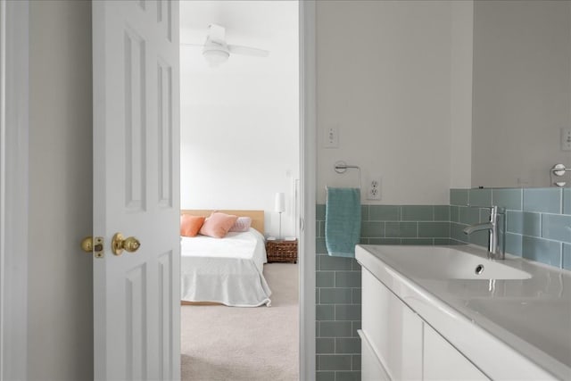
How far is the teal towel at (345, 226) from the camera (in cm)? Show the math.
Opposite edges: (344, 187), (341, 257)
True size ≈ 33.9 cm
Size in the image = √((344 − 341)² + (257 − 187)²) = 70 px
Focal length ≈ 340 px
Depth = focal length × true size ÷ size in the image = 340 × 33.9 ÷ 70 = 164.7 cm
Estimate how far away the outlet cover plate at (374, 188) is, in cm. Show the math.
Opposite edges: (373, 177), (373, 200)
True size ≈ 11.9 cm
Size in the image = 200 − 177 = 23 px
Depth = focal length × true size ÷ size in the image = 340 × 11.9 ÷ 23 = 175.9 cm
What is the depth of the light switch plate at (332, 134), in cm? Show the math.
Opposite edges: (331, 124), (331, 148)
True size ≈ 11.8 cm
Size in the image = 148 − 124 = 24 px
Depth = focal length × true size ÷ size in the image = 340 × 11.8 ÷ 24 = 167.2 cm
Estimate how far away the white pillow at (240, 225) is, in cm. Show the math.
Opposite edges: (232, 226), (251, 226)
True size ≈ 29.3 cm
Size in the image = 251 − 232 = 19 px
Depth = focal length × true size ÷ size in the image = 340 × 29.3 ÷ 19 = 524.3 cm
